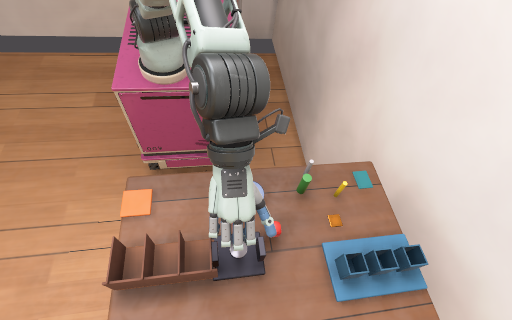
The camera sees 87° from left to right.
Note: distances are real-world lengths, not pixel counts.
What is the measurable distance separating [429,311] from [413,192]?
0.342 m

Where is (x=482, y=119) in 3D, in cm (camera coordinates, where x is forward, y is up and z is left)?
(56.0, 8.4, -47.0)

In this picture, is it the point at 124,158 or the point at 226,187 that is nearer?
the point at 226,187

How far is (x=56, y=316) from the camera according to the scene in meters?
1.104

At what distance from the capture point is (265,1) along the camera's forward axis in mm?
2043

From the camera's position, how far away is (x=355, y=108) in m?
1.046

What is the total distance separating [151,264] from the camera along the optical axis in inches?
19.08

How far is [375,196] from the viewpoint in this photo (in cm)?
63.7

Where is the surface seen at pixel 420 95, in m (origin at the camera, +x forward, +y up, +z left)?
(0.720, 0.172, -0.440)

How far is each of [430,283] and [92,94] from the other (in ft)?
6.607

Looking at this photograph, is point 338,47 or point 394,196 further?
point 338,47

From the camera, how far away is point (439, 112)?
664mm

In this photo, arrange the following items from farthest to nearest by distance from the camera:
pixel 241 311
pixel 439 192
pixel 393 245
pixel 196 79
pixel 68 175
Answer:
pixel 68 175 > pixel 439 192 > pixel 393 245 > pixel 241 311 > pixel 196 79

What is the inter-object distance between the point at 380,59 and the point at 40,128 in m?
1.824

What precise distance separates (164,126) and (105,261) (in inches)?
26.64

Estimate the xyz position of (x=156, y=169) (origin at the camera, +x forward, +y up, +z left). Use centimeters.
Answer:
(147.6, -5.2, 54.5)

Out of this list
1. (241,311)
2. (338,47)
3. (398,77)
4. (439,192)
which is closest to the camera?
(241,311)

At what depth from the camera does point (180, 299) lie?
48.1cm

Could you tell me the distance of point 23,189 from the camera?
1.378 meters

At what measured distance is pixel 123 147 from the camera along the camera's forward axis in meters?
1.574

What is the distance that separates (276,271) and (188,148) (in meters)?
0.951

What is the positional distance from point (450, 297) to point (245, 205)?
0.638 meters
